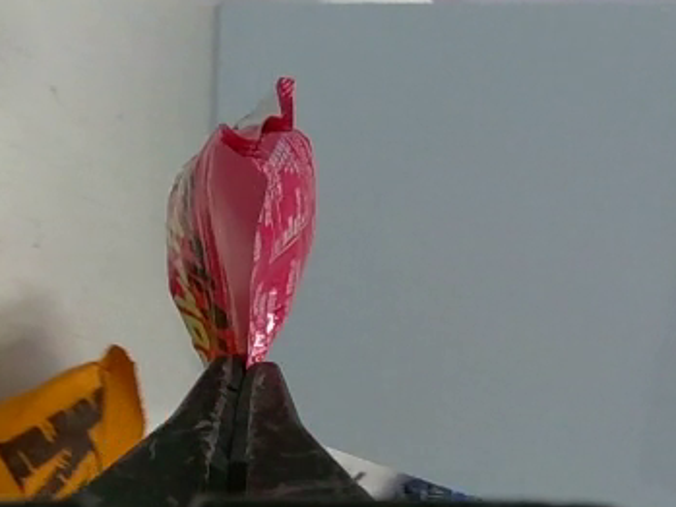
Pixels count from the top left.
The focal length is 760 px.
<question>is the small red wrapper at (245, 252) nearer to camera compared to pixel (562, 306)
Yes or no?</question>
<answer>Yes.</answer>
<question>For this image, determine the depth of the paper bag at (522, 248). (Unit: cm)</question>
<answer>Somewhere near 30.8 cm.</answer>
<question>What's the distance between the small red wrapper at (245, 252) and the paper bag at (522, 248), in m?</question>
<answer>Best guess: 0.185 m.</answer>
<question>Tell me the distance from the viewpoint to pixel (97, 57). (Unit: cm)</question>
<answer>Pixel (97, 57) sits about 30.7 cm away.</answer>
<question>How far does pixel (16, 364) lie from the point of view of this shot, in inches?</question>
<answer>Pixel (16, 364) sits about 11.6 in away.</answer>
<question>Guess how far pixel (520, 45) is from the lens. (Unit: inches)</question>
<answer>Somewhere near 11.8 in.</answer>
